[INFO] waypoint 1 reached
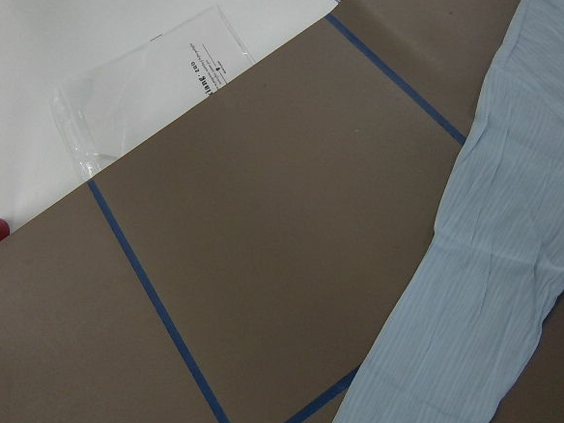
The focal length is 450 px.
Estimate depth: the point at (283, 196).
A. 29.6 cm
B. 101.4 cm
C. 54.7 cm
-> C. 54.7 cm
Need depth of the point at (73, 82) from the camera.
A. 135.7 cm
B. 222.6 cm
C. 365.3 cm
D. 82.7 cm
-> D. 82.7 cm
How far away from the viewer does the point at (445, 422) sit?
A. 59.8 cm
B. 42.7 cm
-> B. 42.7 cm
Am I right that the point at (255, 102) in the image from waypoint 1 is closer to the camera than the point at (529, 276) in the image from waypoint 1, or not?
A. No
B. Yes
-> A. No
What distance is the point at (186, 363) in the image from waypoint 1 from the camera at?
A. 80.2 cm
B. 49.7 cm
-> B. 49.7 cm
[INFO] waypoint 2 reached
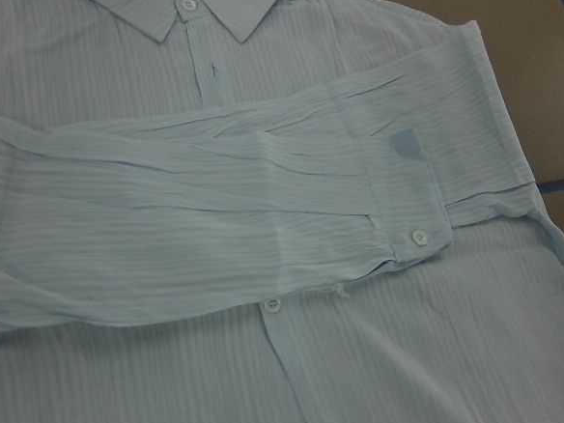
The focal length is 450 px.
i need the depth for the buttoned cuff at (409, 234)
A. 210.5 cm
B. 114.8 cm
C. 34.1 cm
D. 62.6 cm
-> C. 34.1 cm
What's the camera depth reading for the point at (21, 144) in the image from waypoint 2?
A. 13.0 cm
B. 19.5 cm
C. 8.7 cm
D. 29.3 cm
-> D. 29.3 cm
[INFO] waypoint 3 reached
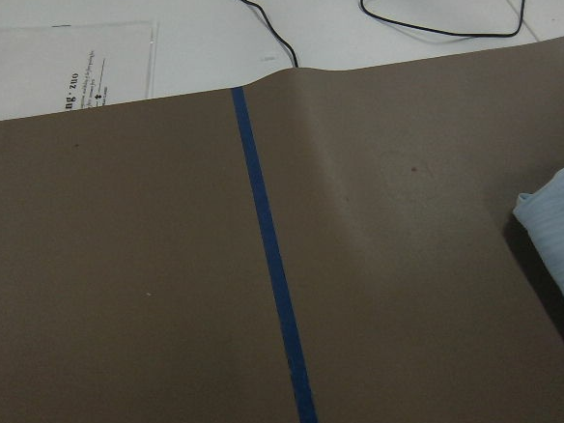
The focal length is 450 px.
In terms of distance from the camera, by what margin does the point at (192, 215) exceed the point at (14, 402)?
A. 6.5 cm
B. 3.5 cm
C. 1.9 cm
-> A. 6.5 cm
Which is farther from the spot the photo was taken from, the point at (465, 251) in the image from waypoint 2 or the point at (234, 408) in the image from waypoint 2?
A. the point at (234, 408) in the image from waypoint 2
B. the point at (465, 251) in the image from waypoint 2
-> B. the point at (465, 251) in the image from waypoint 2
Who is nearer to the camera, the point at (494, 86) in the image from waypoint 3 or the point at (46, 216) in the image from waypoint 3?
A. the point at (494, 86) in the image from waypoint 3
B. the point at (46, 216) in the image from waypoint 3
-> B. the point at (46, 216) in the image from waypoint 3
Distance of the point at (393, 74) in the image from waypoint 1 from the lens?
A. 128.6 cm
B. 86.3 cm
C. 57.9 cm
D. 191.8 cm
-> C. 57.9 cm
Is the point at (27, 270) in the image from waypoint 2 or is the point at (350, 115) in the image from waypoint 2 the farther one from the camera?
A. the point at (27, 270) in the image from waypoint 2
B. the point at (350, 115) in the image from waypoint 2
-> B. the point at (350, 115) in the image from waypoint 2
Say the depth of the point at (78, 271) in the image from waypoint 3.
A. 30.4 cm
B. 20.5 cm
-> A. 30.4 cm
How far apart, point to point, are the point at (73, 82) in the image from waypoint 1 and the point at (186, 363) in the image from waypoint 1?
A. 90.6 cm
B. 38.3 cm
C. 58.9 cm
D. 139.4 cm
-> C. 58.9 cm
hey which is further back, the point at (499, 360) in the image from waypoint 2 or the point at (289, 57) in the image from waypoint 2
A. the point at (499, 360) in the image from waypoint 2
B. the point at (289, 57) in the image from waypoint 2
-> B. the point at (289, 57) in the image from waypoint 2
